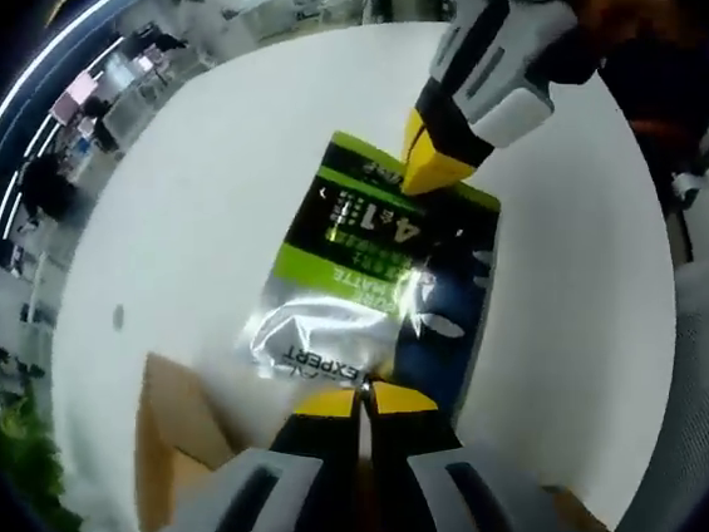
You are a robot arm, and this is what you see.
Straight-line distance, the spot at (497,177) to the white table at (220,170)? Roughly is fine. 0.31 m
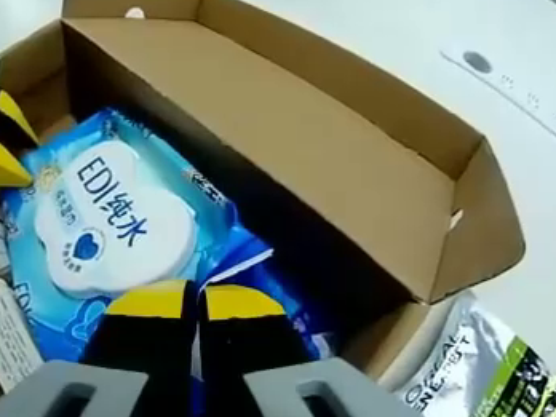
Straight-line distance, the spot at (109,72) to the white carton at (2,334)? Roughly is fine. 0.17 m
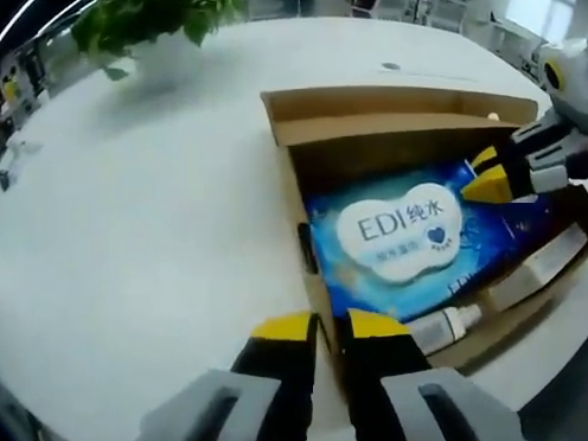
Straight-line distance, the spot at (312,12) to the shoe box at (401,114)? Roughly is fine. 2.76 m
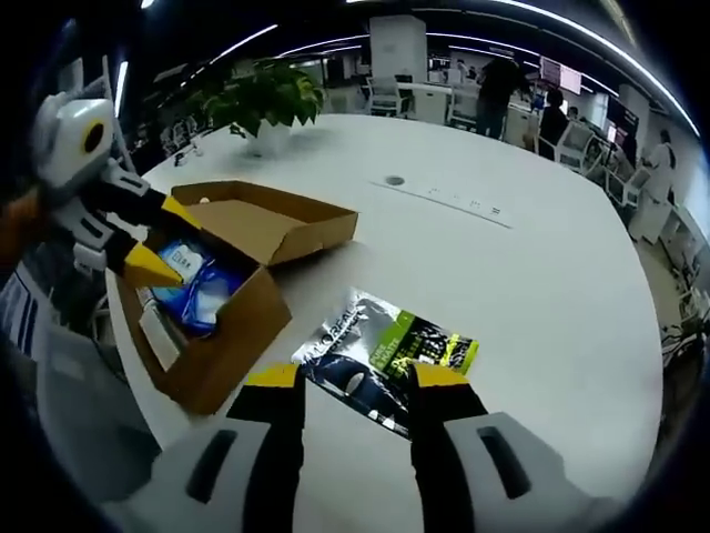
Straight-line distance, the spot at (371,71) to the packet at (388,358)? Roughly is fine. 5.94 m
